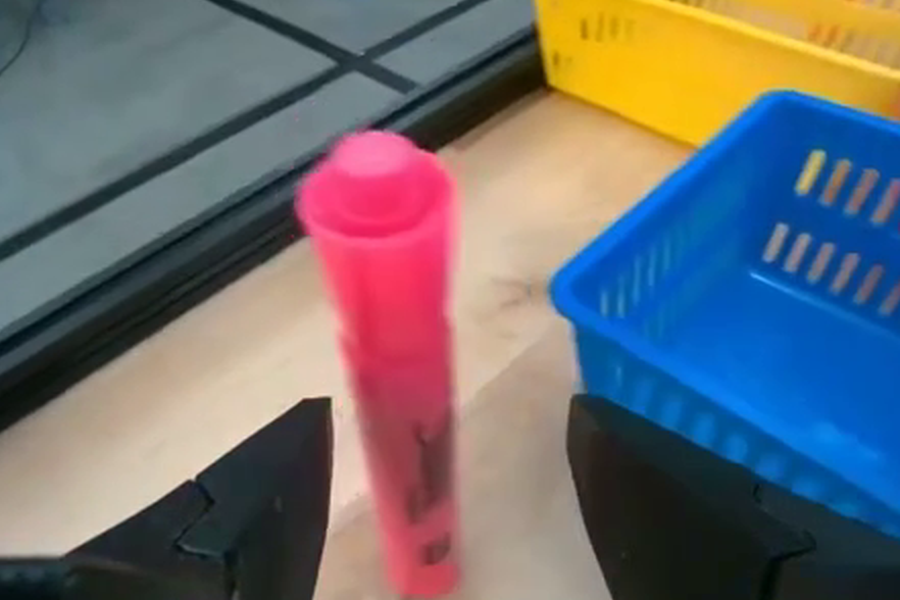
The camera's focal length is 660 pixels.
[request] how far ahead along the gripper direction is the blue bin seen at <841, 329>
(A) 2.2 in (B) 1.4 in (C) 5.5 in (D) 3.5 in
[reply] D
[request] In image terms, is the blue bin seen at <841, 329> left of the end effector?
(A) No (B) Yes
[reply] A
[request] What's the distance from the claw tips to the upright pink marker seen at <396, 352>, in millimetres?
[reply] 26 mm
